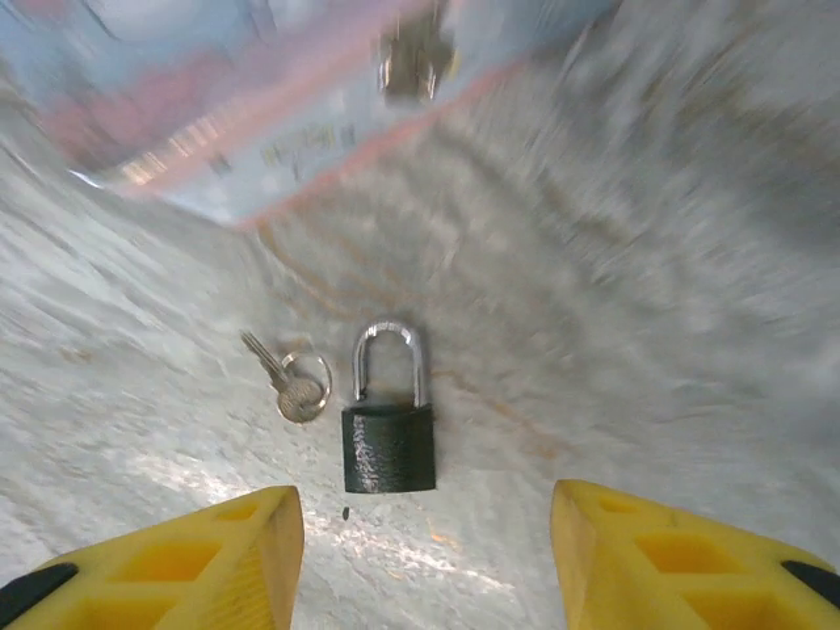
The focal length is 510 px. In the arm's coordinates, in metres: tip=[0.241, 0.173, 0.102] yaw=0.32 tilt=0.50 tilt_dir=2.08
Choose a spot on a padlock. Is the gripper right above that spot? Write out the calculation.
Padlock: pixel (389, 436)
Going straight down, the gripper lands at: (452, 427)
Offset right in the picture ≈ -0.022 m
Offset up in the picture ≈ -0.001 m
Picture right, in the arm's axes = (cos(yaw), sin(yaw)) = (cos(0.32), sin(0.32)) = (0.949, 0.315)
Picture up, in the arm's axes = (-sin(yaw), cos(yaw)) = (-0.315, 0.949)
Move = offset right × picture right + offset up × picture up = -0.022 × (0.949, 0.315) + (-0.001) × (-0.315, 0.949) = (-0.021, -0.008) m
New position = tip + move = (0.241, 0.173) + (-0.021, -0.008) = (0.220, 0.165) m
Distance to move = √((-0.021)² + (-0.008)²) = 0.022 m
Lined up (within 0.02 m)? 0.022 ≥ 0.02, so no
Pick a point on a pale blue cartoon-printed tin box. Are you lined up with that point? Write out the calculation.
Pale blue cartoon-printed tin box: pixel (118, 97)
Going straight down, the gripper lands at: (452, 427)
Offset right in the picture ≈ -0.074 m
Offset up in the picture ≈ 0.090 m
Picture right, in the arm's axes = (cos(yaw), sin(yaw)) = (cos(0.32), sin(0.32)) = (0.949, 0.315)
Picture up, in the arm's axes = (-sin(yaw), cos(yaw)) = (-0.315, 0.949)
Move = offset right × picture right + offset up × picture up = -0.074 × (0.949, 0.315) + 0.090 × (-0.315, 0.949) = (-0.099, 0.062) m
New position = tip + move = (0.241, 0.173) + (-0.099, 0.062) = (0.142, 0.235) m
Distance to move = √((-0.099)² + 0.062²) = 0.117 m
Lined up (within 0.02 m)? 0.117 ≥ 0.02, so no
